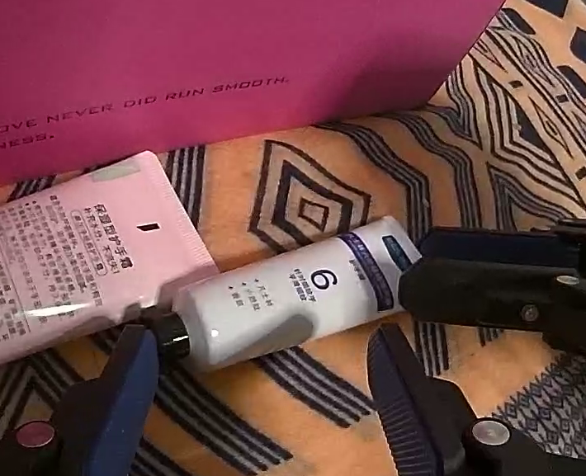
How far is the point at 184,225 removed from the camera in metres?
0.152

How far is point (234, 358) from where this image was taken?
0.421 feet

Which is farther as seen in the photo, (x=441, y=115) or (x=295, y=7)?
(x=441, y=115)

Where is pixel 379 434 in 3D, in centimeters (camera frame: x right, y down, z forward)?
(2.6, 5.9, 14.4)

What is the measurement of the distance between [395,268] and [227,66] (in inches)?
3.13

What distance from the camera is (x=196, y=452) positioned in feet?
0.415

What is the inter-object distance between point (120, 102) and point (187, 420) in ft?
0.303

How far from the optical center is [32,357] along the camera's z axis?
4.89 inches

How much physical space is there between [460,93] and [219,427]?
0.200 meters

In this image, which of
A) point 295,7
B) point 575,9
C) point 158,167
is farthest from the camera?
point 575,9

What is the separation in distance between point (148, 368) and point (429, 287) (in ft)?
0.248

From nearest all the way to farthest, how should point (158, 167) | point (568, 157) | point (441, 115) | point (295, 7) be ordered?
point (295, 7), point (158, 167), point (441, 115), point (568, 157)

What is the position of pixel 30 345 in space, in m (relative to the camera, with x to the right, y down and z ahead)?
(-0.065, 0.028, 0.114)

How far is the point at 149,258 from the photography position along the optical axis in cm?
13.8

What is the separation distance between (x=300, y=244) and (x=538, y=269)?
78mm

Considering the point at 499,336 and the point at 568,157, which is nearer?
the point at 499,336

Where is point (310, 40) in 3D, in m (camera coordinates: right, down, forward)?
(0.006, -0.063, 0.154)

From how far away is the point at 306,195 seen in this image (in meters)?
0.182

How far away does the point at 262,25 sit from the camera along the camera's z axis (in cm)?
13.7

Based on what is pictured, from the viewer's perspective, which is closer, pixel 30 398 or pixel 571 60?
pixel 30 398

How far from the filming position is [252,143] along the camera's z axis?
0.610ft

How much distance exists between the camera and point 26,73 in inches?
4.37

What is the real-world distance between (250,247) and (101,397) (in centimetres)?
8.4
